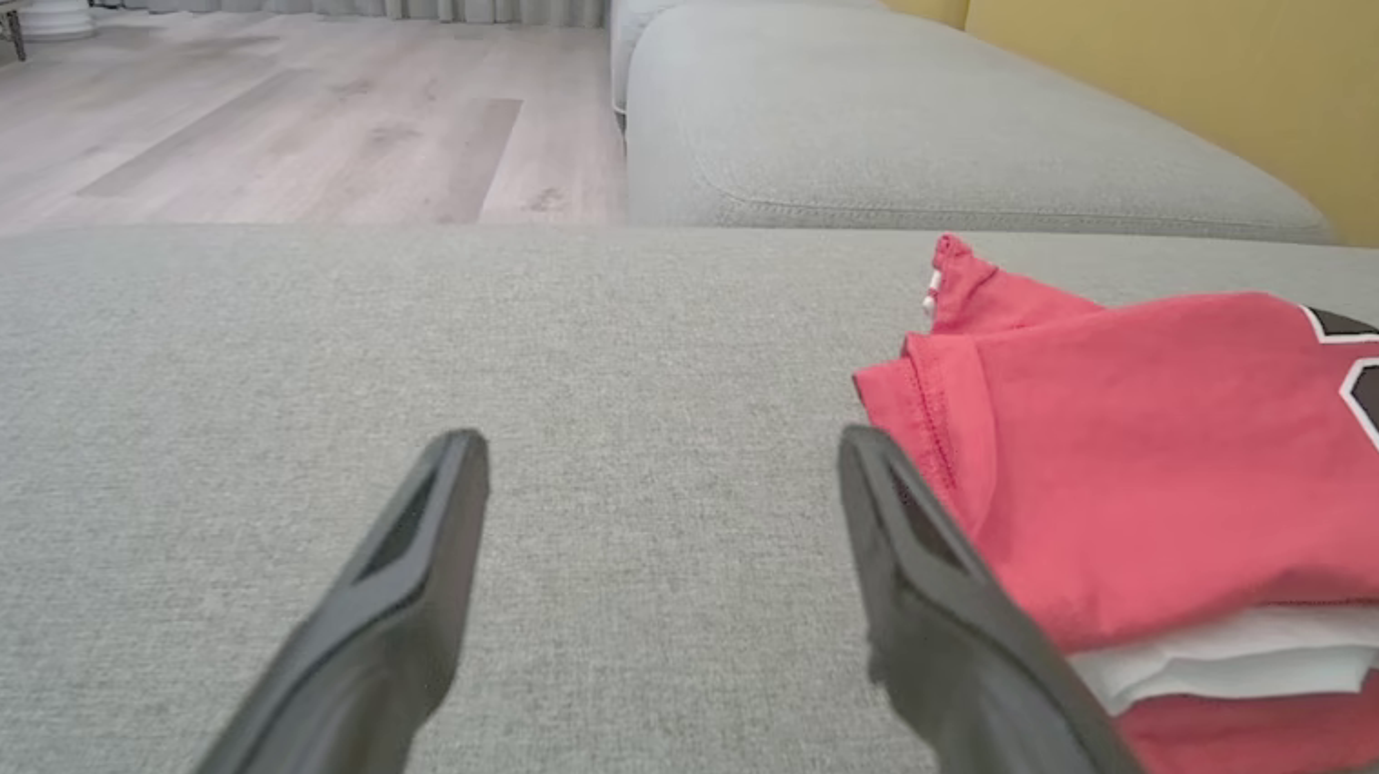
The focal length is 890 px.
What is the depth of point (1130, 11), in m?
1.077
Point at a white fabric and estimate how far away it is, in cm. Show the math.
Position in the image: (1276, 651)
Endpoints: (1306, 606), (1314, 693)
Apparent span = sqrt((1314 - 1306)^2 + (693 - 606)^2) = 87 px
Actual span ≈ 1.8 cm
Depth = focal length * actual span / apparent span = 890 * 1.8 / 87 = 18.4 cm
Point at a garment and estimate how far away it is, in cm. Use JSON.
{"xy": [1203, 456], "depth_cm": 23.4}
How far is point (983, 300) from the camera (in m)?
0.286
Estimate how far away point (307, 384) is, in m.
0.300
